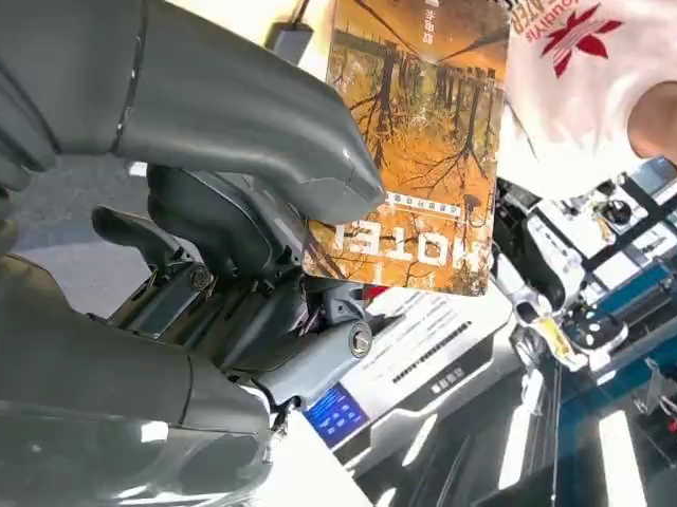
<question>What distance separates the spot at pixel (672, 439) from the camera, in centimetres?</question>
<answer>roughly 195.0 cm</answer>
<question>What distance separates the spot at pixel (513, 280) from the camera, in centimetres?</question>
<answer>roughly 184.8 cm</answer>
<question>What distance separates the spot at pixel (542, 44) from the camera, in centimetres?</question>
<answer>roughly 88.4 cm</answer>
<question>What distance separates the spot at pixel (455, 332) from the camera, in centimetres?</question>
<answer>roughly 721.0 cm</answer>
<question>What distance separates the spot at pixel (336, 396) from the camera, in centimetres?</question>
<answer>roughly 806.5 cm</answer>
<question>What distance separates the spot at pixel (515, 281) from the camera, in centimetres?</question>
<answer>roughly 184.5 cm</answer>
